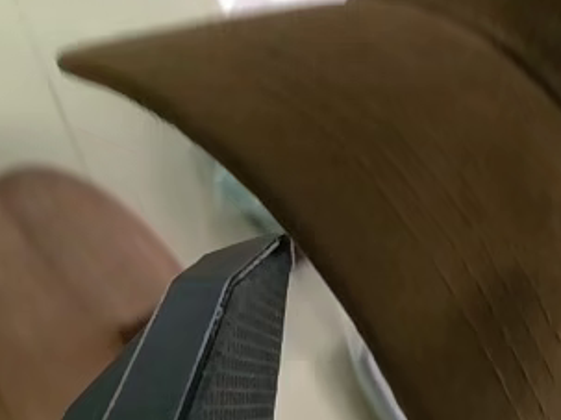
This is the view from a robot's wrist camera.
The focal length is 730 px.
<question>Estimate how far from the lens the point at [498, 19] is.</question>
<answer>13.9 centimeters</answer>
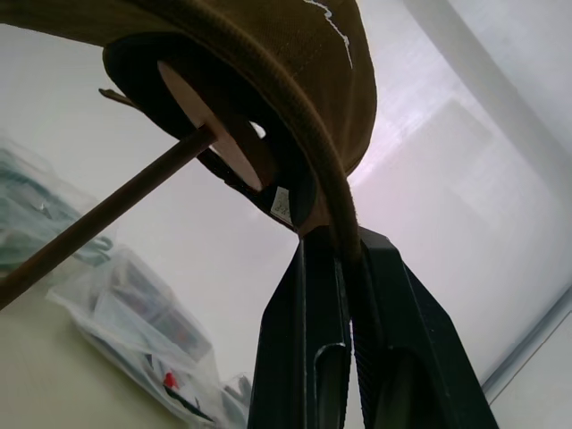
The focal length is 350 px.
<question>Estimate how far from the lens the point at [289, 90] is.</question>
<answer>6.4 centimeters</answer>
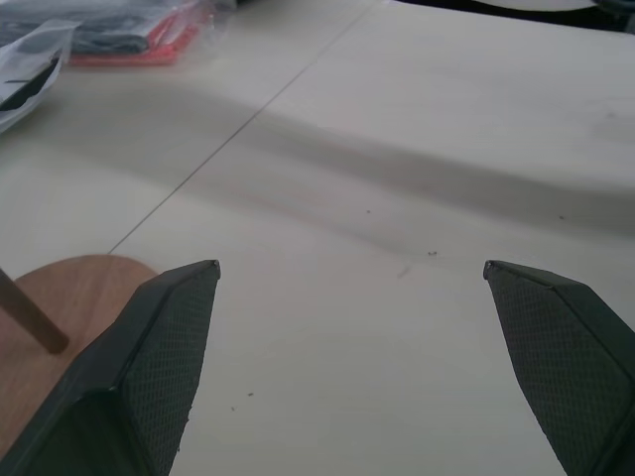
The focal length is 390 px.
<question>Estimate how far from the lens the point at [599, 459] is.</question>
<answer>6.3 centimeters</answer>
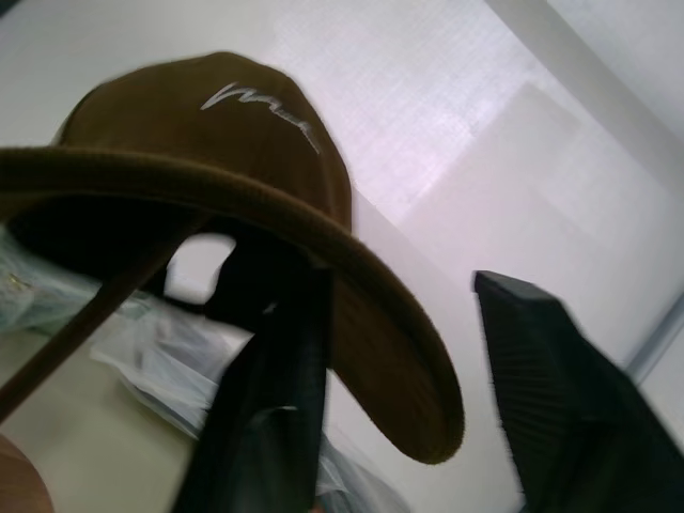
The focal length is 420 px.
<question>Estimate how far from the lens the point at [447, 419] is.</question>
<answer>9.2 centimeters</answer>
